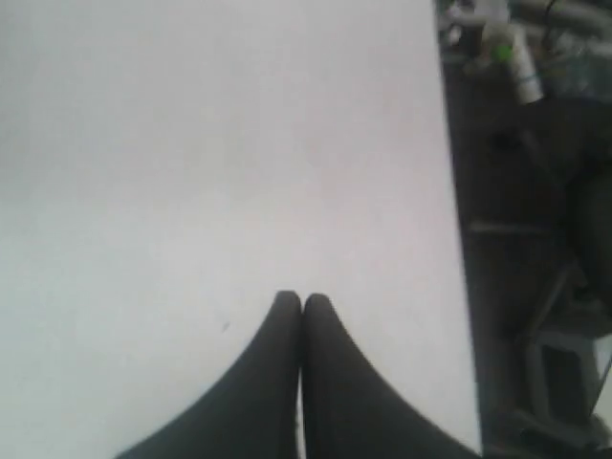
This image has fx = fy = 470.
**Guess how far pixel [434, 316] is from the lens.
A: 148 inches
B: 32 inches
C: 69 inches
D: 15 inches**
D

**Guess how far pixel [131, 60] is from the lens.
A: 19 inches
B: 12 inches**
B

**Guess how far pixel [186, 65] is from the lens.
A: 59 inches
B: 27 inches
C: 13 inches
D: 6 inches**
C

**Guess how far pixel [24, 43] is from the lens.
A: 11 inches
B: 22 inches
C: 92 inches
D: 45 inches**
A

**Guess how far pixel [364, 166] is from the lens.
A: 15 inches
B: 32 inches**
A

**Guess how far pixel [501, 306] is from the lens.
A: 94 inches
B: 54 inches**
B

**How far back from the lens is pixel [216, 257]?
A: 6 inches
B: 12 inches
C: 1 inch
D: 3 inches**
B

**Between pixel [186, 65] and pixel [216, 257], what's the distance?
A: 3 inches
B: 5 inches
C: 8 inches**
B

